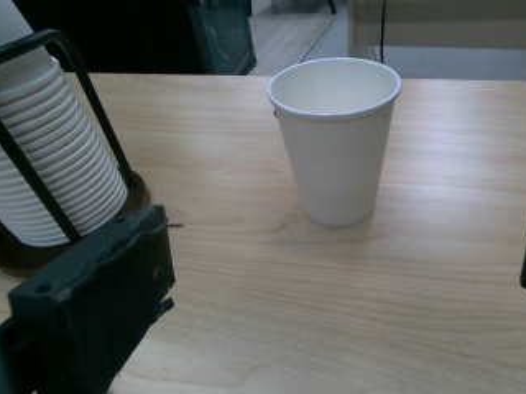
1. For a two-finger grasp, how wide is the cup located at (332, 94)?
6.1 centimetres
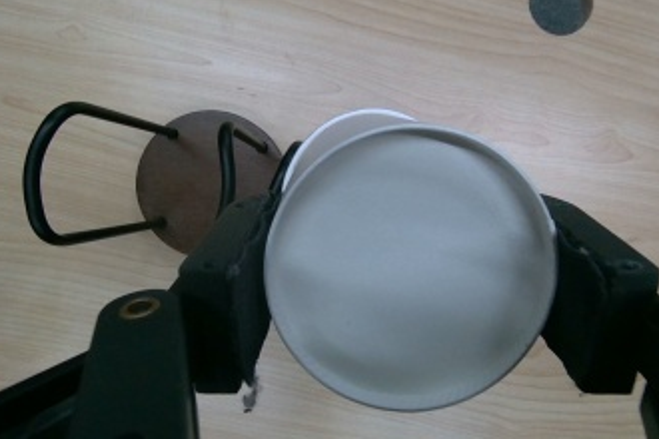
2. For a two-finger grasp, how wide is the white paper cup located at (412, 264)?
5.3 centimetres
